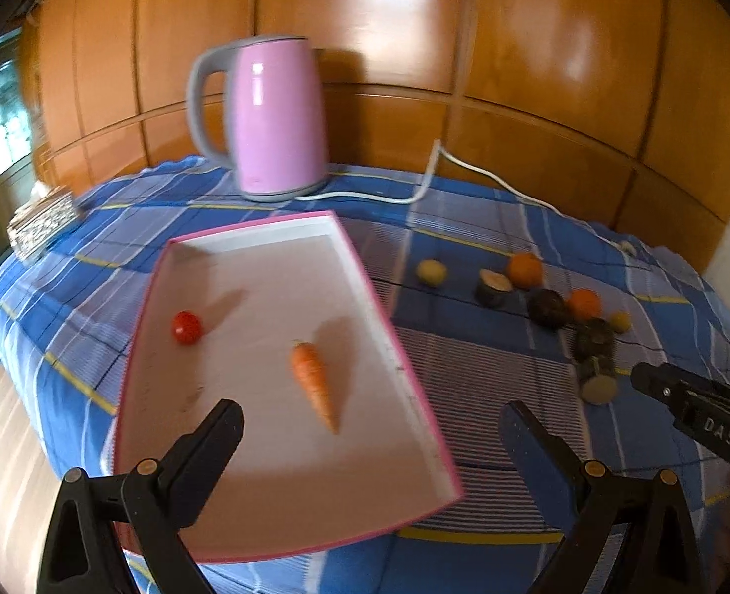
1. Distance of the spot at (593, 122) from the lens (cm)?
Roughly 36.0 cm.
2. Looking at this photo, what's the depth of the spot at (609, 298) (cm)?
Roughly 29.5 cm.
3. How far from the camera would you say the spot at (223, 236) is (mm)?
Roughly 295 mm.
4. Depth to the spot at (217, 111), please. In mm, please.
Roughly 510 mm.
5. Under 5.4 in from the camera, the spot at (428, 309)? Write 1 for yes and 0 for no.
0
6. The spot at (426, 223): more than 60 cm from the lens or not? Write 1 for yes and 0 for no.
0
